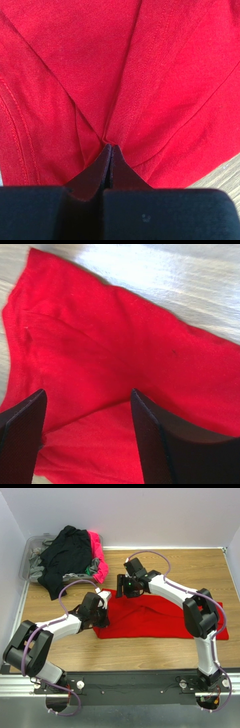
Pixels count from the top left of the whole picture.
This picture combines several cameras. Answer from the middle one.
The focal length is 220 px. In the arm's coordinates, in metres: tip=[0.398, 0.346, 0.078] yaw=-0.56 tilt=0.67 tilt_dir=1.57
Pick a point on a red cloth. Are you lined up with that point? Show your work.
Red cloth: pixel (142, 364)
Going straight down, the gripper lands at: (116, 368)
Gap right in the picture ≈ 0.025 m
Gap up in the picture ≈ 0.006 m
Picture right, in the arm's axes = (cos(yaw), sin(yaw)) = (cos(-0.56), sin(-0.56)) = (0.847, -0.531)
Picture up, in the arm's axes = (-sin(yaw), cos(yaw)) = (0.531, 0.847)
Move = gap right * picture right + gap up * picture up = 0.025 * (0.847, -0.531) + 0.006 * (0.531, 0.847) = (0.024, -0.008) m
Goal = tip + move = (0.398, 0.346) + (0.024, -0.008) = (0.422, 0.338) m
Length of the move = sqrt(0.024^2 + (-0.008)^2) = 0.025 m
Lined up (within 0.02 m)? 0.025 >= 0.02, so no
